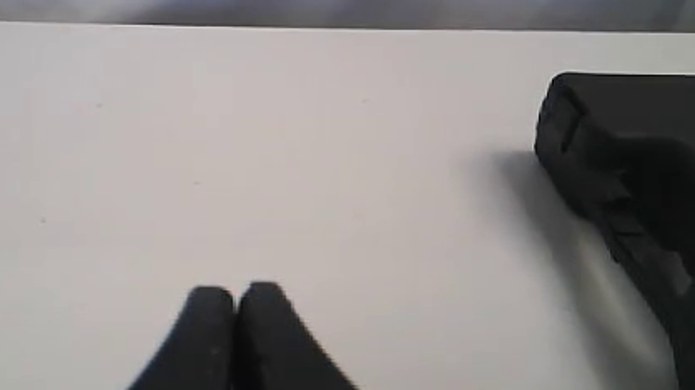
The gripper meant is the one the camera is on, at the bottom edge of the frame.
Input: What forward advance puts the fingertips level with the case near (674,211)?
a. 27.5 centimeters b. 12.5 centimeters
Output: a
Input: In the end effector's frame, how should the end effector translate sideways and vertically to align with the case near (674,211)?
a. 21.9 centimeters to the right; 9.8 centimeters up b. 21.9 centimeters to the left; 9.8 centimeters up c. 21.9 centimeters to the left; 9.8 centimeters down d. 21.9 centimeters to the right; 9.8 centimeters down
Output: d
